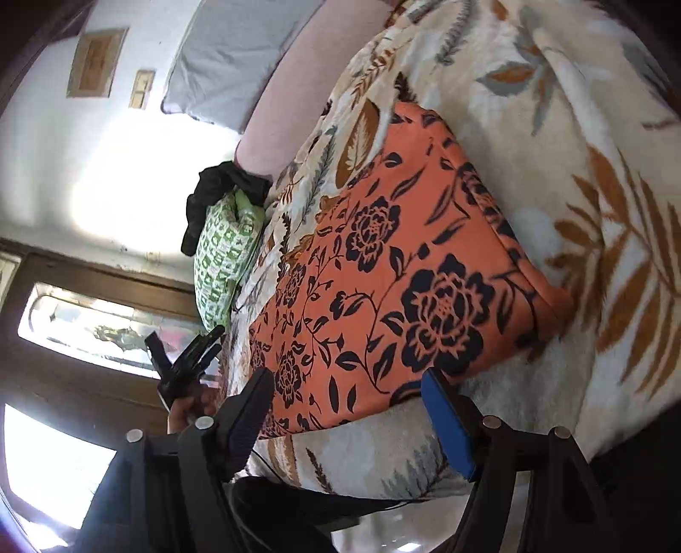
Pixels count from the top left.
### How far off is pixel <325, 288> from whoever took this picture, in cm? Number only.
28.0

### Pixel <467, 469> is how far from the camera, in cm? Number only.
6.1

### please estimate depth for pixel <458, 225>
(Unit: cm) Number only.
14.7

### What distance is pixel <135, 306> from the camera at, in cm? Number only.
110.6

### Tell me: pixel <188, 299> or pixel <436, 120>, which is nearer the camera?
pixel <436, 120>

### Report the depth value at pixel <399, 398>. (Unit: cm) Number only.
16.6

